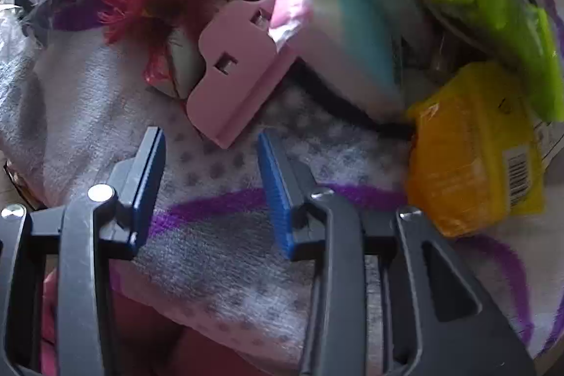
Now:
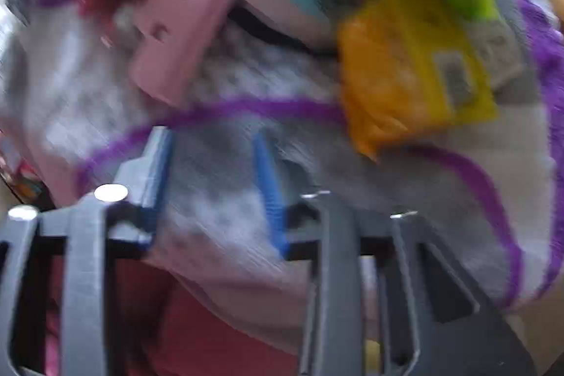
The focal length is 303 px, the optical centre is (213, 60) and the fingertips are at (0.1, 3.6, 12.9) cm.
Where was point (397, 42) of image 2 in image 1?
[474, 137]
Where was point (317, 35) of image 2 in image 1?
[387, 111]
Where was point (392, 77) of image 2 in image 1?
[460, 173]
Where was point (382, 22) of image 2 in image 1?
[461, 111]
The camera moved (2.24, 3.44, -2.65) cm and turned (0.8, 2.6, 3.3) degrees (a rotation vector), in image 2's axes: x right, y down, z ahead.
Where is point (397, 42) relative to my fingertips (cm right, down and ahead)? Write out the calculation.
In image 1: (474, 137)
Lens distortion: too large to triangulate
Estimated depth ≈ 12.0 cm
Right of the camera ≈ 8.4 cm
Down from the camera ≈ -0.8 cm
From the fingertips = (right, down, depth) - fingertips = (8.4, -0.8, 12.0) - (0.1, 3.6, 12.9) = (8.3, -4.4, -0.9) cm
Between the fingers? no
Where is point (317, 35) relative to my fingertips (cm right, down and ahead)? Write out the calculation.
In image 1: (387, 111)
Lens distortion: too large to triangulate
Estimated depth ≈ 15.3 cm
Right of the camera ≈ 5.5 cm
Down from the camera ≈ -1.3 cm
From the fingertips = (right, down, depth) - fingertips = (5.5, -1.3, 15.3) - (0.1, 3.6, 12.9) = (5.4, -4.9, 2.4) cm
Between the fingers? no
